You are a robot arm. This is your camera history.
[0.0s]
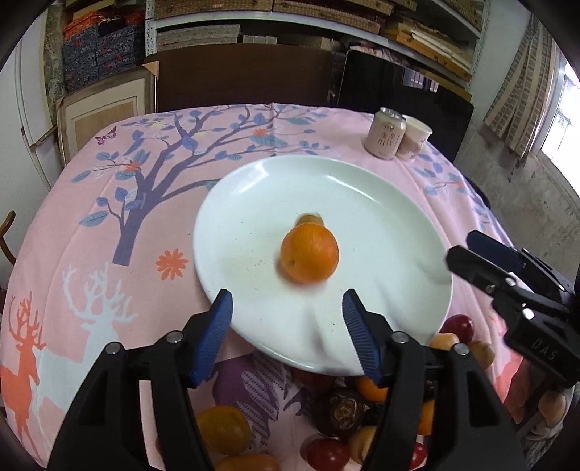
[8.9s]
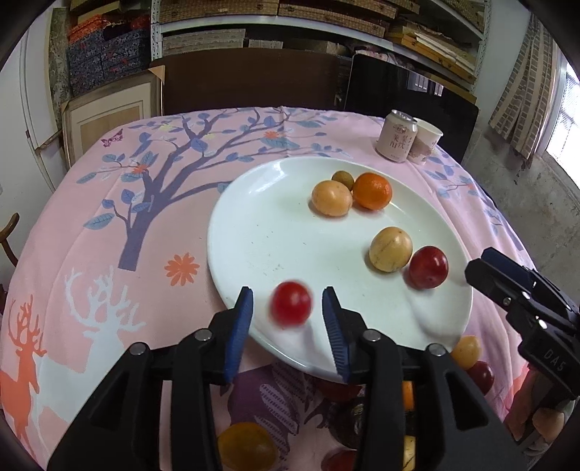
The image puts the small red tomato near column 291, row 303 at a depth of 0.132 m.
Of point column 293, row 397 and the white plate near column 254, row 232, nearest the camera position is point column 293, row 397.
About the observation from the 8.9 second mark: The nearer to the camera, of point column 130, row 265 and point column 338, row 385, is point column 338, row 385.
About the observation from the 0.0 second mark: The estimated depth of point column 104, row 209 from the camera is 0.218 m.
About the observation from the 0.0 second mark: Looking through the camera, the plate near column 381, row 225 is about 0.253 m away.
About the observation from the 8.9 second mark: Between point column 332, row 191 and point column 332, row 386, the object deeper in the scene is point column 332, row 191.
